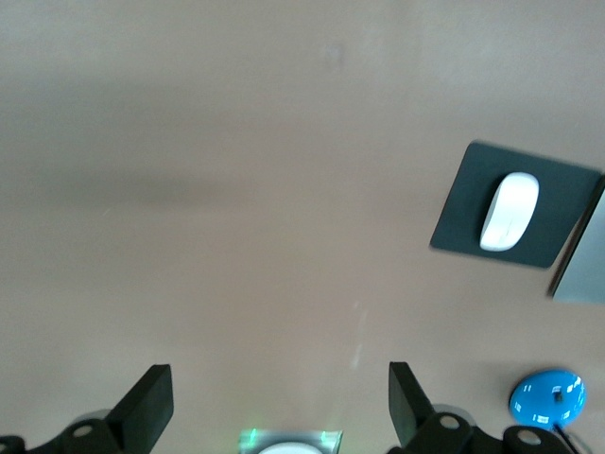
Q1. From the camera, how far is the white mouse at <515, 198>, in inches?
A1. approx. 19.1 inches

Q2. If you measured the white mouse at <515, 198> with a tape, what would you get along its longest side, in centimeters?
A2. approx. 11.4 centimeters

